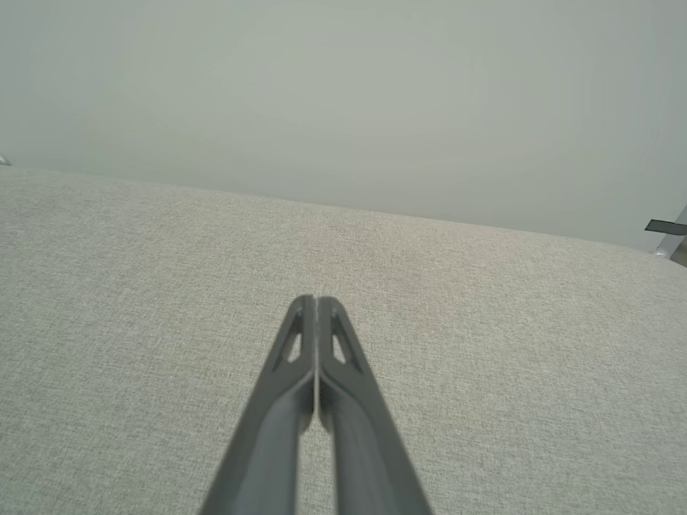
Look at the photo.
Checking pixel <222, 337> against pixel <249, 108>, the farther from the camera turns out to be pixel <249, 108>.
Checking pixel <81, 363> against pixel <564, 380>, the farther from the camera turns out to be pixel <564, 380>.
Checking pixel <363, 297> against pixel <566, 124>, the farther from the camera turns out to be pixel <566, 124>.
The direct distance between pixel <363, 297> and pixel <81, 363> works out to 20.1 cm.
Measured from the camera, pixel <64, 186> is 42.3 cm away.
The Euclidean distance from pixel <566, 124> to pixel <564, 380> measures 45.2 cm.
